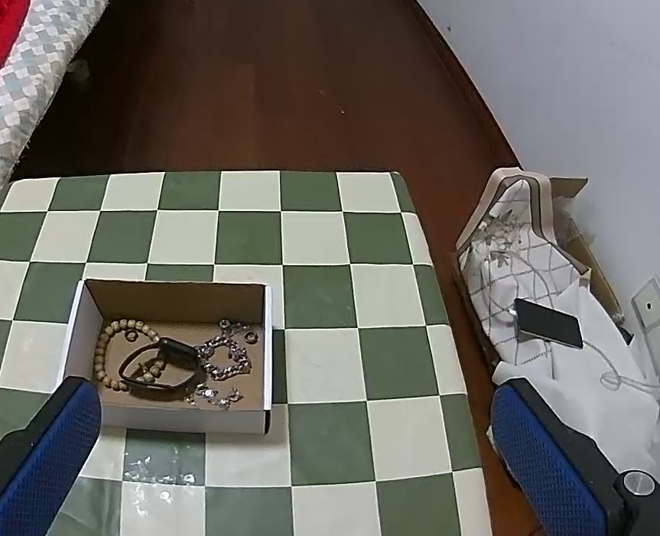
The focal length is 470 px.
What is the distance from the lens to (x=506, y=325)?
82.3 centimetres

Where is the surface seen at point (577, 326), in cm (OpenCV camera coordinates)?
(48.0, 11.6, 82.0)

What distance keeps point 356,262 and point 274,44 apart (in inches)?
55.07

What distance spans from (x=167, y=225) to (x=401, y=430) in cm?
34.3

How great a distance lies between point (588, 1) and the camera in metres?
0.845

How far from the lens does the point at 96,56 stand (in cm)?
148.1

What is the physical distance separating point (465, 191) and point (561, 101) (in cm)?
38.4

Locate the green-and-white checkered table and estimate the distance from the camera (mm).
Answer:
(337, 477), 392 mm

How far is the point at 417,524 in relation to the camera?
37.3 centimetres

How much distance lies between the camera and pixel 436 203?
124.8cm

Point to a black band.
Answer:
(165, 374)

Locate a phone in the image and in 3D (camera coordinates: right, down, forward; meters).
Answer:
(547, 322), at (0.404, 0.103, 0.804)

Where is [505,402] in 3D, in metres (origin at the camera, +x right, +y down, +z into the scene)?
(0.043, 0.033, 0.106)

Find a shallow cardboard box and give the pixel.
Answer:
[261, 351]

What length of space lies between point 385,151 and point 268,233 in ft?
2.902

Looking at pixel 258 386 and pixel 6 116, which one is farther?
pixel 6 116

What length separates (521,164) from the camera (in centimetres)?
125.6

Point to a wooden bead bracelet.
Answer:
(105, 347)

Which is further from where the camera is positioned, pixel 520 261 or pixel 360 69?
pixel 360 69

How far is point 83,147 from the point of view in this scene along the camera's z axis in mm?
1193

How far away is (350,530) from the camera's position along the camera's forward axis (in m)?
0.365
